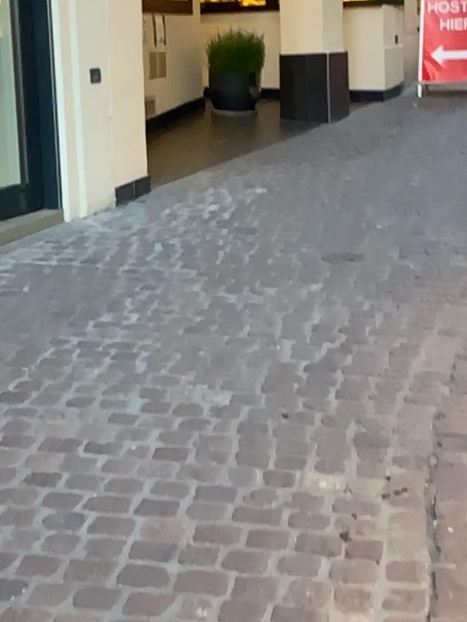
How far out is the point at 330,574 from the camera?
2.63 m

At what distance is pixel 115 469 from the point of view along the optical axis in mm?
3127

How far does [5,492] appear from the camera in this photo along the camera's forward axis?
118 inches

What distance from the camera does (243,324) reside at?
14.0 feet

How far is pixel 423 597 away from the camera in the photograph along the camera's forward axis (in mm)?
2525

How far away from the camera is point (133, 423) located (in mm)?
3428
